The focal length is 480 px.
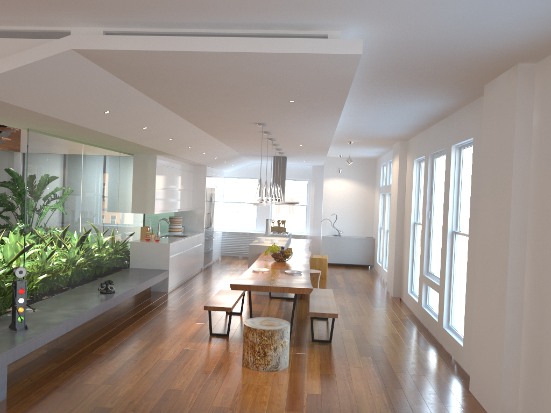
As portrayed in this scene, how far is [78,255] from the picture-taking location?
6.21 meters

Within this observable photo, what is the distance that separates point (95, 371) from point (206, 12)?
3.29m

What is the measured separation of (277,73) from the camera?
338 cm

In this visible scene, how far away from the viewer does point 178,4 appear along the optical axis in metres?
2.66

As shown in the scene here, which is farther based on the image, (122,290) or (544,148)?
(122,290)

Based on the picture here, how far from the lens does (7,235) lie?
8.58 m

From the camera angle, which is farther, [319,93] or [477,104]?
[477,104]

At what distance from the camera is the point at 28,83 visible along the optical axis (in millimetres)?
3296

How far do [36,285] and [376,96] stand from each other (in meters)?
4.19

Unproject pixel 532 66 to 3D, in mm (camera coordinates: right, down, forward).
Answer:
(1886, -1023, 3496)

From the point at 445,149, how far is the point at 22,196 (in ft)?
20.6

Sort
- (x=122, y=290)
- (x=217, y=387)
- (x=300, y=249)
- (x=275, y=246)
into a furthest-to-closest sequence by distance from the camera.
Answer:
(x=300, y=249) > (x=275, y=246) > (x=122, y=290) > (x=217, y=387)

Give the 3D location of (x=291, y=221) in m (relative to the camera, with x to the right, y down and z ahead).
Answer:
(0.43, 0.40, 12.94)

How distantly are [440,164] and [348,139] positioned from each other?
2244mm

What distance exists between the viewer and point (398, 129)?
22.9ft

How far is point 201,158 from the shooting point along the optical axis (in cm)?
909

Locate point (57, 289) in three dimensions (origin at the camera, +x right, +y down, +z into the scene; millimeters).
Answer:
(-2613, 998, 5729)

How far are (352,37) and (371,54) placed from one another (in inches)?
14.7

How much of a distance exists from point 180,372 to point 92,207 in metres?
3.10

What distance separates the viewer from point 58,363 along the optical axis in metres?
4.50

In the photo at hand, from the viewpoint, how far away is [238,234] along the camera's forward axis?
42.5ft

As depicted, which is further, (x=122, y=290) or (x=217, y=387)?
(x=122, y=290)

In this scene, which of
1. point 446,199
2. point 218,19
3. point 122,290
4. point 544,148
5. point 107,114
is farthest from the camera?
point 122,290
